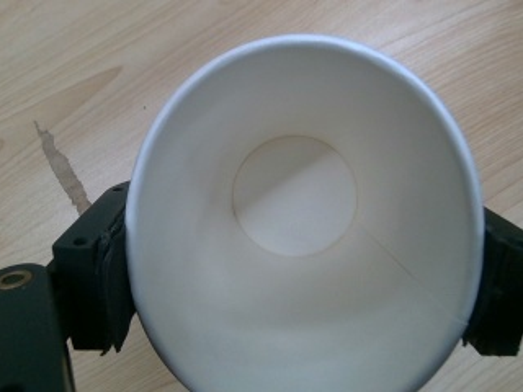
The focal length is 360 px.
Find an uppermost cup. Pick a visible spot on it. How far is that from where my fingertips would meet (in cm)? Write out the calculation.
Where the fingertips would meet: pixel (272, 219), depth ≈ 11.4 cm
Uppermost cup: pixel (306, 204), depth ≈ 13.0 cm
Forward = object depth - fingertip depth = 13.0 - 11.4 = 1.6 cm
Right of the fingertips ≈ 1.4 cm
Down from the fingertips ≈ -0.4 cm
Straight-line distance = sqrt(forward^2 + right^2 + down^2) = sqrt(1.6^2 + 1.4^2 + (-0.4)^2) = 2.2 cm
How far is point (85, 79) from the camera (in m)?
0.19
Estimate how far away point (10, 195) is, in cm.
18.0
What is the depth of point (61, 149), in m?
0.18
